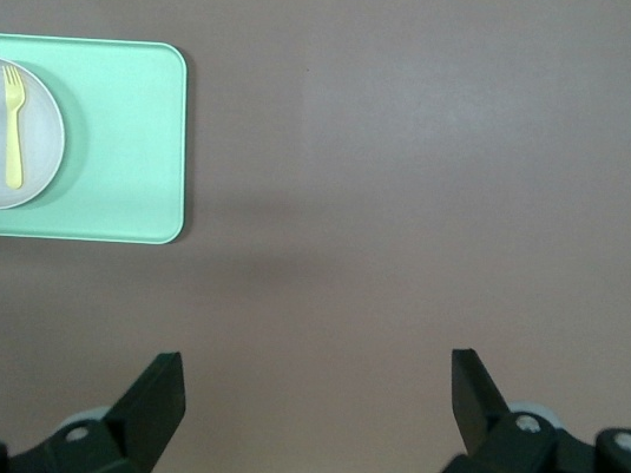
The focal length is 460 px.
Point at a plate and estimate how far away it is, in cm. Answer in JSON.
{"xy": [39, 149], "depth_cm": 60.6}
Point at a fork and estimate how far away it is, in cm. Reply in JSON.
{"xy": [15, 124], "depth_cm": 60.2}
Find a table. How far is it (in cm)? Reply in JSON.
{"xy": [313, 391], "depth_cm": 64.3}
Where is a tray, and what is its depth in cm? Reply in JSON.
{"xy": [123, 143], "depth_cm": 60.8}
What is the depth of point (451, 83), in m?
0.602
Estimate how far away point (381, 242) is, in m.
0.623
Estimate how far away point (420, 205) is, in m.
0.618
